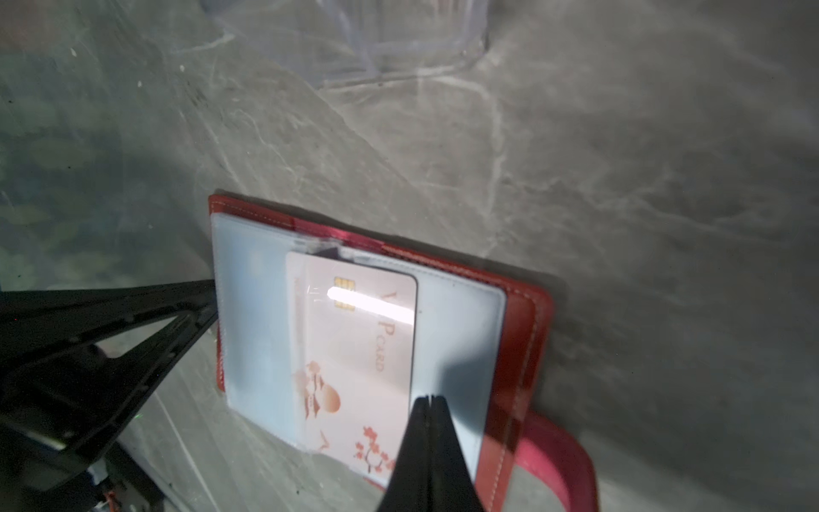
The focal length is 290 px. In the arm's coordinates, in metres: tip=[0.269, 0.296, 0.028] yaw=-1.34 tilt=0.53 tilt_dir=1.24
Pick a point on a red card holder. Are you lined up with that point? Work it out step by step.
Red card holder: at (530, 310)
Spot straight below the gripper: (442, 384)
Gap right in the image ~ 0.030 m
Gap up in the image ~ 0.034 m
Image right, in the arm's axes = (cos(yaw), sin(yaw)) = (cos(-1.34), sin(-1.34)) = (0.229, -0.973)
Image up, in the arm's axes = (-sin(yaw), cos(yaw)) = (0.973, 0.229)
Move = gap right * image right + gap up * image up = 0.030 * (0.229, -0.973) + 0.034 * (0.973, 0.229) = (0.040, -0.021) m
New position = tip + move = (0.269, 0.296) + (0.040, -0.021) = (0.309, 0.275) m
Length of the move = sqrt(0.040**2 + (-0.021)**2) = 0.045 m
Lined up (within 0.02 m)? 0.045 >= 0.02, so no
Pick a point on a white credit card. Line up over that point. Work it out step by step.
White credit card: at (351, 303)
Spot straight below the gripper: (442, 384)
Gap right in the image ~ -0.032 m
Gap up in the image ~ 0.028 m
Image right, in the arm's axes = (cos(yaw), sin(yaw)) = (cos(-1.34), sin(-1.34)) = (0.229, -0.973)
Image up, in the arm's axes = (-sin(yaw), cos(yaw)) = (0.973, 0.229)
Move = gap right * image right + gap up * image up = -0.032 * (0.229, -0.973) + 0.028 * (0.973, 0.229) = (0.020, 0.038) m
New position = tip + move = (0.269, 0.296) + (0.020, 0.038) = (0.289, 0.334) m
Length of the move = sqrt(0.020**2 + 0.038**2) = 0.043 m
Lined up already (within 0.02 m)? 0.043 >= 0.02, so no
